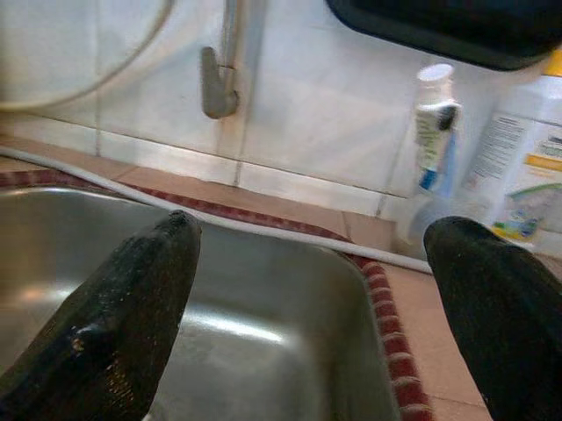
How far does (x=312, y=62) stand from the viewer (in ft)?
1.338

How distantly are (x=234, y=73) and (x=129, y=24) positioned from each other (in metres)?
0.141

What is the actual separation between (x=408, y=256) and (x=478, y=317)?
0.994 ft

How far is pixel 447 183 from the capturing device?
338 millimetres

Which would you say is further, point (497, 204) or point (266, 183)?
point (266, 183)

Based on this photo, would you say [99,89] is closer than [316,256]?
No

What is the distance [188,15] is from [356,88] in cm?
21.0

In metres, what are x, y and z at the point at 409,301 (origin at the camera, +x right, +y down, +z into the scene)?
(0.113, 0.084, 0.307)

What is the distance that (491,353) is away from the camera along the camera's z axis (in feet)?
0.235

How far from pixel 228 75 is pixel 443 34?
22.3 cm

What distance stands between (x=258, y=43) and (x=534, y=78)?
30.6 centimetres

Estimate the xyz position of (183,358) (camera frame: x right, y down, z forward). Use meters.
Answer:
(-0.108, 0.172, 0.394)

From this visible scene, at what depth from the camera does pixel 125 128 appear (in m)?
0.455

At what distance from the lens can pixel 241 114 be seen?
17.15 inches

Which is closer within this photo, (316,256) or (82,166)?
(316,256)

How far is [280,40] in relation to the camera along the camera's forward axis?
0.402 meters

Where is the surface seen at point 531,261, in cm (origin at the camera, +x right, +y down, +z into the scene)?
(5.1, 1.1, 7.1)

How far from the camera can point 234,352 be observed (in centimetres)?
41.1

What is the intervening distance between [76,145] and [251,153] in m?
0.235

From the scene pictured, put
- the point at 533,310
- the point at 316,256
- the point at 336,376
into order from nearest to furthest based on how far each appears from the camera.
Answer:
the point at 533,310 → the point at 336,376 → the point at 316,256

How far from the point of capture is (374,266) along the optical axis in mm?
351

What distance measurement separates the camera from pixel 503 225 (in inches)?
14.62

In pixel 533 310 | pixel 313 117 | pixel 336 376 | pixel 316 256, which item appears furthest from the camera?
pixel 313 117
